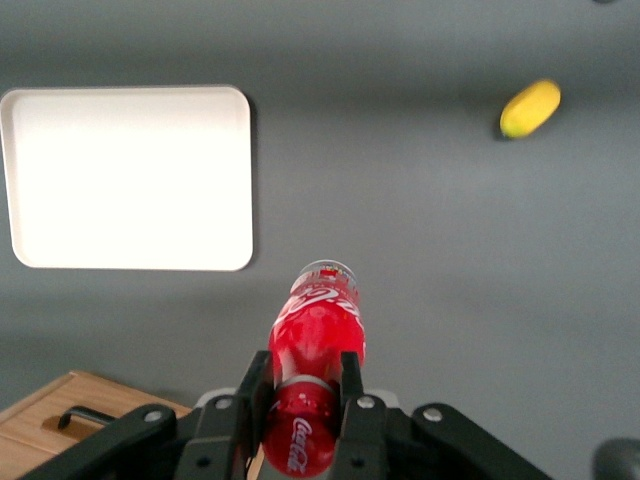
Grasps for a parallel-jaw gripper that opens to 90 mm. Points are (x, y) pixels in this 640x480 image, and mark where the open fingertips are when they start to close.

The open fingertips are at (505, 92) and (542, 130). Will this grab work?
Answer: Yes

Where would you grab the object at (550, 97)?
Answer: [[509, 91], [542, 127]]

